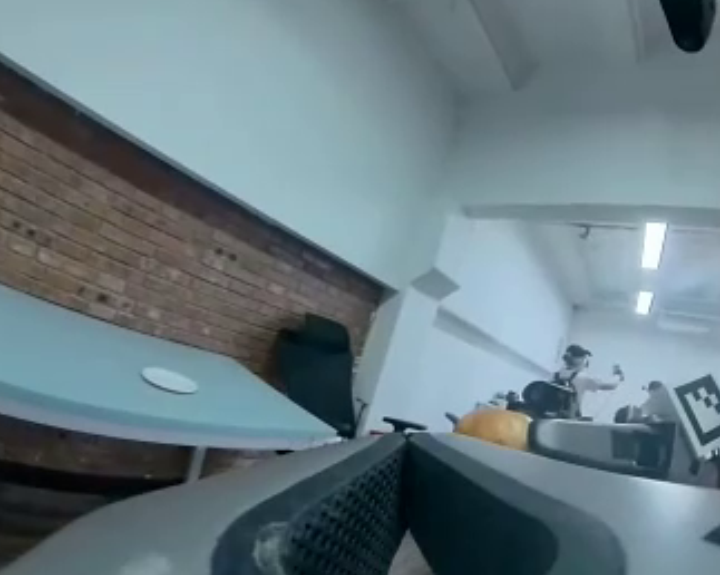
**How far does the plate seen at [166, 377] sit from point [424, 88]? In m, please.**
2.33 metres.

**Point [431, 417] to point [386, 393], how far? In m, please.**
1.19 metres.

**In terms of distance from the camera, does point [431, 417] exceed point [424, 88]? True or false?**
True.

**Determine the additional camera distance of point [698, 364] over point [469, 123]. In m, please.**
1.61 metres.

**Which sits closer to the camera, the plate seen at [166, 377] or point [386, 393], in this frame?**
The plate seen at [166, 377].

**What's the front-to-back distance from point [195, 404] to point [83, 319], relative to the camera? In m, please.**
0.26 metres.

